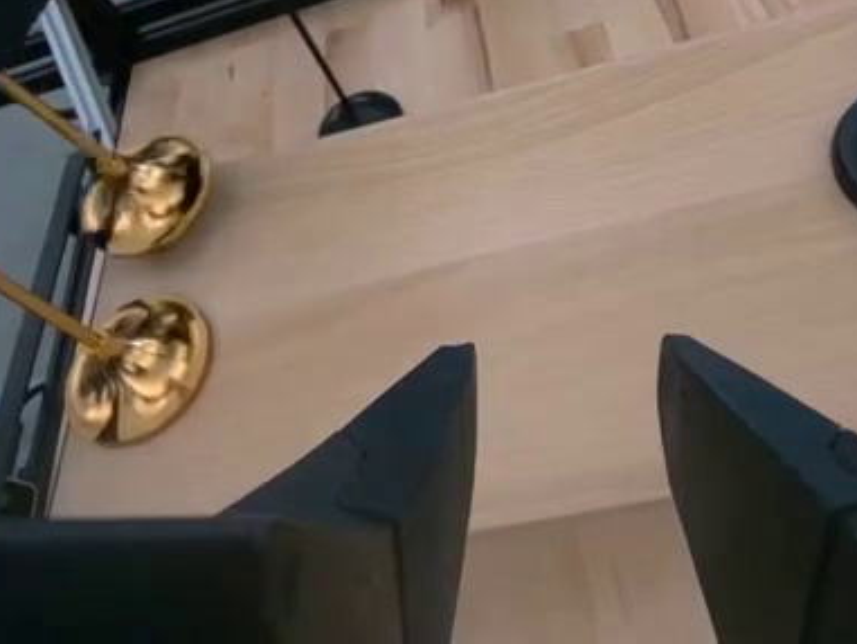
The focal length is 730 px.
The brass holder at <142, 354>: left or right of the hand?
left
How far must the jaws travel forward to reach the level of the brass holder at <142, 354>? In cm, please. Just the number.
17
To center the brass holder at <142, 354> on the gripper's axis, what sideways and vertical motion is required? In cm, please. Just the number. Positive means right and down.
[-16, 9]
